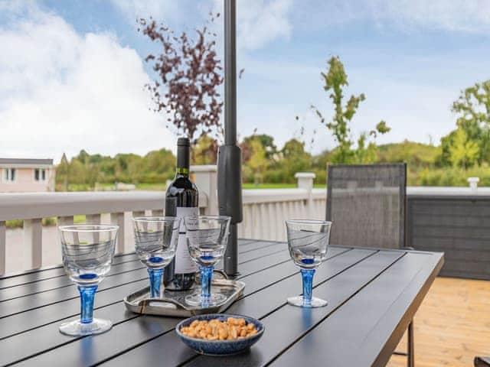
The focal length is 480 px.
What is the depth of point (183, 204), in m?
1.02
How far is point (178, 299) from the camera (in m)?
0.88
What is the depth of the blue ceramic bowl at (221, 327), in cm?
66.5
